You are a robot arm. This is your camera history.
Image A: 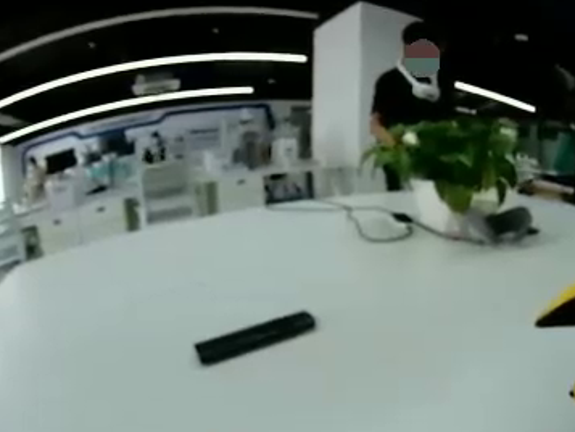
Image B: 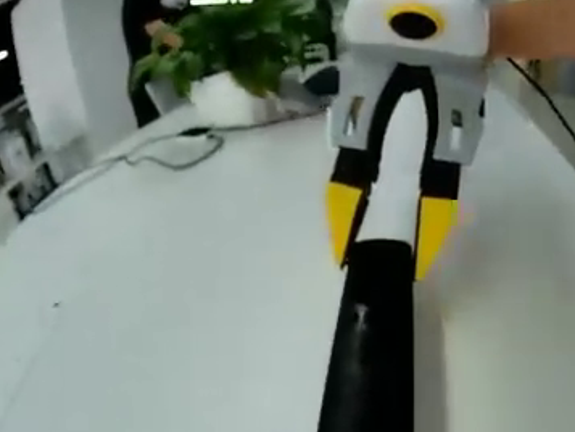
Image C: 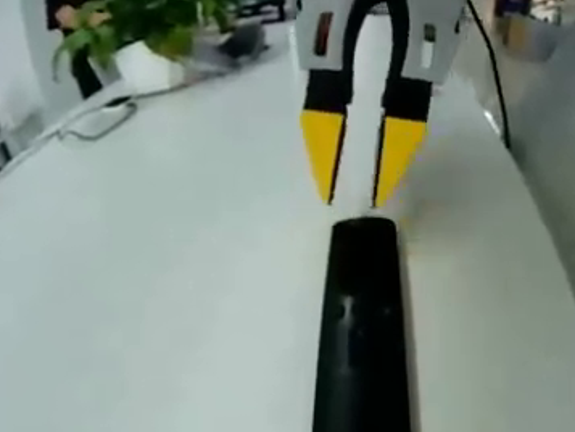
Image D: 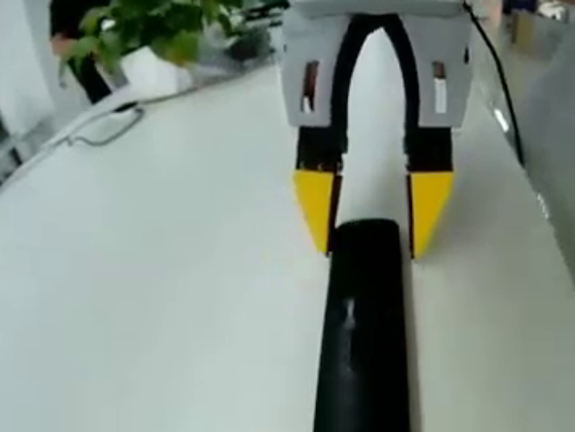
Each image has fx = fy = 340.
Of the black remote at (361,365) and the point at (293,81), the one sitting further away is the point at (293,81).
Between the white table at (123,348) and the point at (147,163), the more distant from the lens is the point at (147,163).
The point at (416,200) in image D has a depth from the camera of 16 centimetres.
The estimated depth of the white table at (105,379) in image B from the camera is 22 centimetres.
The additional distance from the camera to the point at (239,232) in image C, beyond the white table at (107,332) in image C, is 4 centimetres.
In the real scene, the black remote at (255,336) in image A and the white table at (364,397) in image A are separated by 15 centimetres, point to point.
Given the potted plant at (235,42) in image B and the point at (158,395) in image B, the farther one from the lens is the potted plant at (235,42) in image B.
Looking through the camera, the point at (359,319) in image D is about 14 centimetres away.
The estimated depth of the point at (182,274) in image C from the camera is 21 centimetres.
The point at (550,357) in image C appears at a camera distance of 11 centimetres.
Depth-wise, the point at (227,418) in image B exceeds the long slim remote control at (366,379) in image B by 6 centimetres.
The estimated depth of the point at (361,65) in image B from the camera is 19 centimetres.
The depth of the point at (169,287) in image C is 20 centimetres.
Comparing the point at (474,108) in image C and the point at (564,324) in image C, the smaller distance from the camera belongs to the point at (564,324) in image C.
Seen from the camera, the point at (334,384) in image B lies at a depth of 12 centimetres.
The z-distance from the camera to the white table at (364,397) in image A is 27 centimetres.
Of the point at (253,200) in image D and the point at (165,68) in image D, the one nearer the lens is the point at (253,200) in image D.
